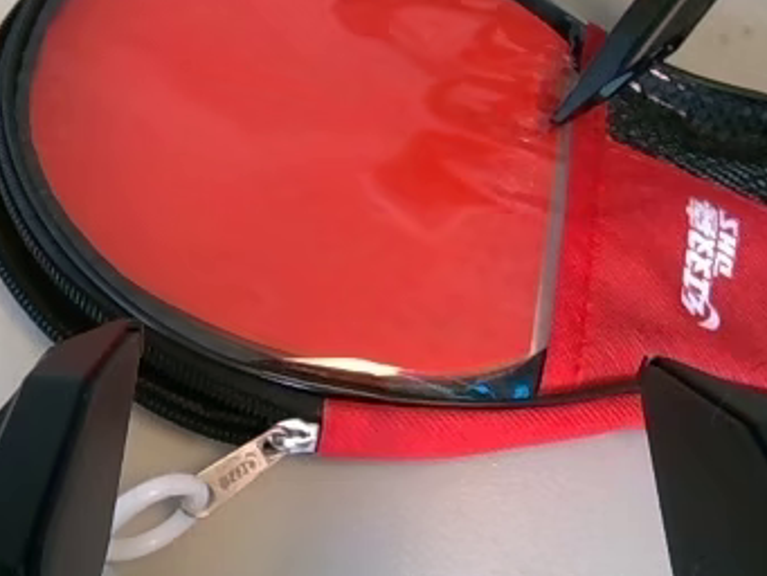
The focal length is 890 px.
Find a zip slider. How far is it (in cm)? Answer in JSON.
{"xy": [295, 435], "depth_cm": 21.7}
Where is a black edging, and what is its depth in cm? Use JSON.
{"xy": [230, 399], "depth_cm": 21.7}
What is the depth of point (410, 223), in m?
0.247
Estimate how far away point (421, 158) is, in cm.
25.6
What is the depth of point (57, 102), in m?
0.237
